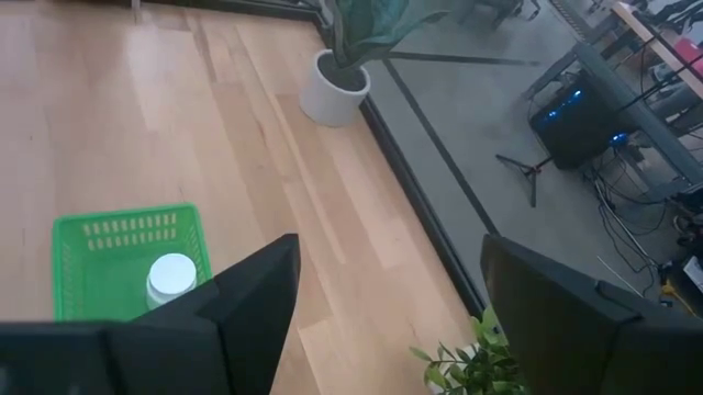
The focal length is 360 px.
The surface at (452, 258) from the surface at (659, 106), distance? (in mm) The distance is about 2990 mm.
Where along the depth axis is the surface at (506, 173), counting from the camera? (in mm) Maybe 2428 mm.
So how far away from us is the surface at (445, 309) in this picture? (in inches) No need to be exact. About 19 in from the camera.
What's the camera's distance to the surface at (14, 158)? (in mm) Roughly 355 mm.
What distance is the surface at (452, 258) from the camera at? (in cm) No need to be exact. Somewhere near 52 cm.
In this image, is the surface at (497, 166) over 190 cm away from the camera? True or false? true
